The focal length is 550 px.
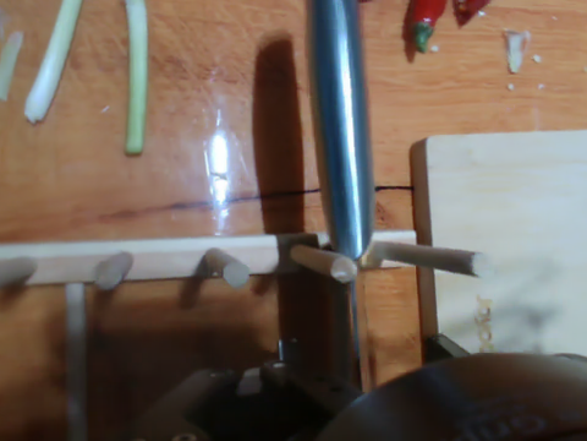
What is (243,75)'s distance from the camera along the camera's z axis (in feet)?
0.960

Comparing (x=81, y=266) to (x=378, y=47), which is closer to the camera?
(x=81, y=266)

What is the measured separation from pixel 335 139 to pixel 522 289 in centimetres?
16.2

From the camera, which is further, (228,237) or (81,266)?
(228,237)

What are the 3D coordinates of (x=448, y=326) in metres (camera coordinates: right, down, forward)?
(0.081, 0.055, 0.293)

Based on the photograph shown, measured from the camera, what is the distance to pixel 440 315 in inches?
11.51

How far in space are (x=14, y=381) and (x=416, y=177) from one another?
9.06 inches

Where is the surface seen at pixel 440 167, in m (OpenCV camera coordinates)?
(0.077, -0.028, 0.296)

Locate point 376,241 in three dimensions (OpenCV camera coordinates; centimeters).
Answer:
(4.2, 1.1, 28.4)

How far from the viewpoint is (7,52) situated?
10.45 inches

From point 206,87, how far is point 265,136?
0.132 ft

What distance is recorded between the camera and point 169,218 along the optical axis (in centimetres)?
28.1

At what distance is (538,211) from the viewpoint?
307 mm

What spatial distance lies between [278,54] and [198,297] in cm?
13.5

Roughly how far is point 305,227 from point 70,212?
120 millimetres

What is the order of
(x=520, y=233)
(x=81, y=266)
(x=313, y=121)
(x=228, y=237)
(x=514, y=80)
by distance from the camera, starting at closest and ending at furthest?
(x=313, y=121) < (x=81, y=266) < (x=228, y=237) < (x=520, y=233) < (x=514, y=80)

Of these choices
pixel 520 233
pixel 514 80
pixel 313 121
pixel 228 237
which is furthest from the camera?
pixel 514 80

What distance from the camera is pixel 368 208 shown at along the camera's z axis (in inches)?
8.16

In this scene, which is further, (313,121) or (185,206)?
(185,206)

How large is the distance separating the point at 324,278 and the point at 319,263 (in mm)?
96

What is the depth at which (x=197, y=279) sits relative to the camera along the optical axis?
0.928 ft

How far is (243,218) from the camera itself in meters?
0.290

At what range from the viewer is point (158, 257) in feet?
0.882
